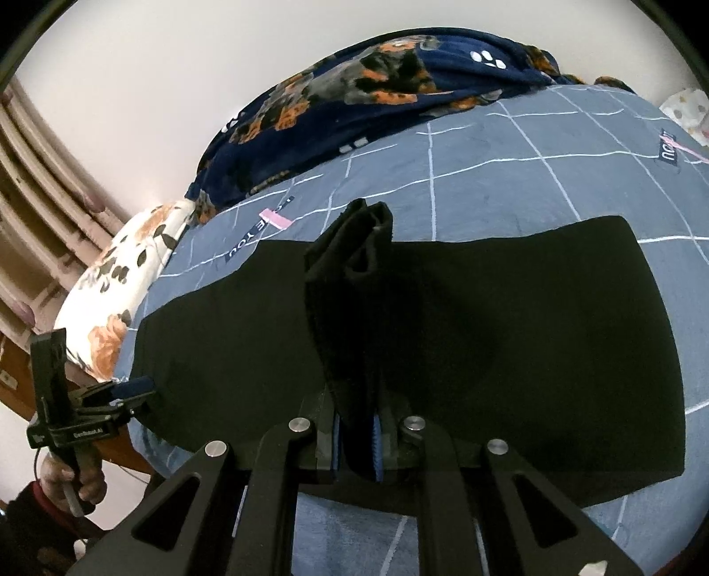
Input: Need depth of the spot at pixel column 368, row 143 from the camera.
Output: Approx. 38.1 centimetres.
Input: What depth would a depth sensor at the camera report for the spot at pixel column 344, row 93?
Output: Approx. 32.6 centimetres.
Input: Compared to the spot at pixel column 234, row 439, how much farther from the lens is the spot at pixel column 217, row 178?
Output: Approx. 30.9 centimetres.
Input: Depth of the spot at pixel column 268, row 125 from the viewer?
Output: Approx. 40.1 centimetres.
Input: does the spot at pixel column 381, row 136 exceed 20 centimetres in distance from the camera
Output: Yep.
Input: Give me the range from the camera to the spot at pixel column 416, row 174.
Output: Approx. 26.9 centimetres.
